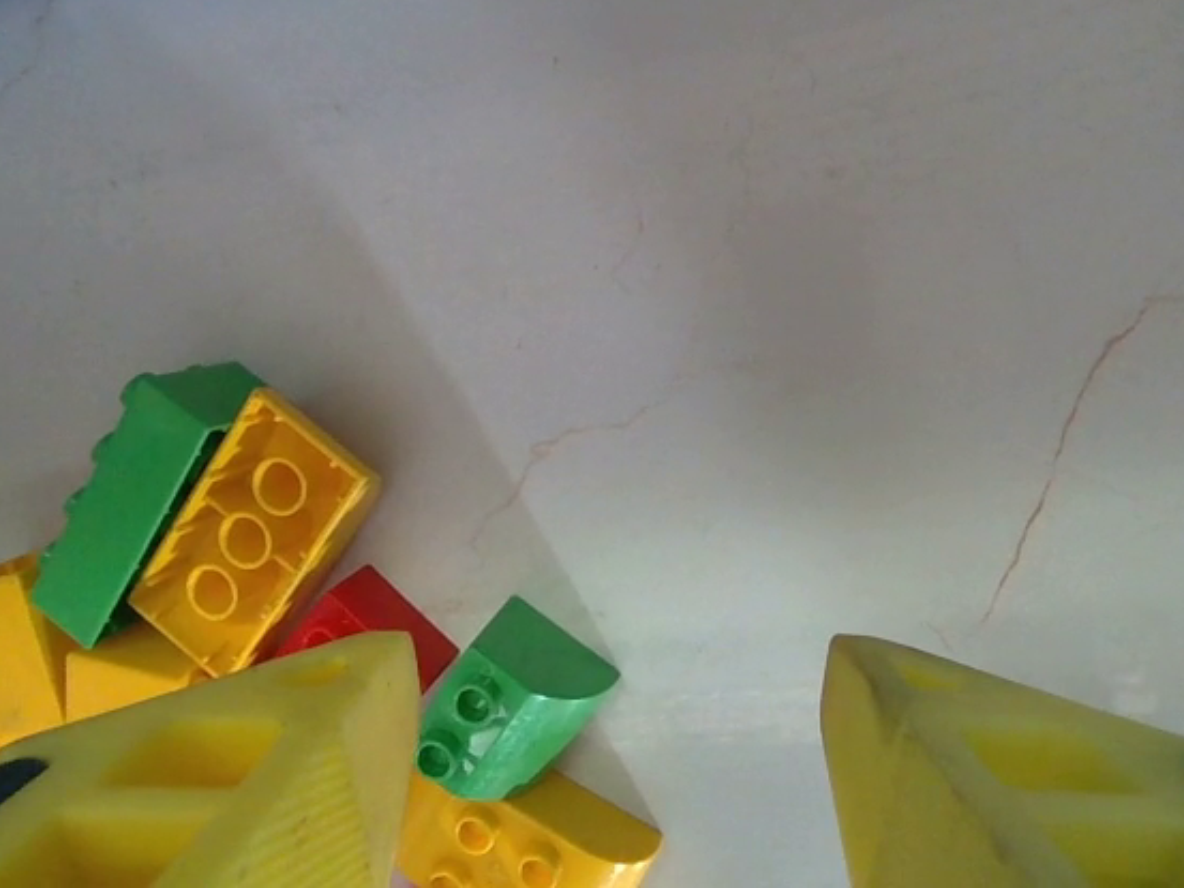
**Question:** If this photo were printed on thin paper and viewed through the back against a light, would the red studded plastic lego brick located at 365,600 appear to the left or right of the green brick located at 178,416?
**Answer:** left

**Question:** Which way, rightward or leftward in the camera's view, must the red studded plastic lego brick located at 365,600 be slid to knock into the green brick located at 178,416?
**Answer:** leftward

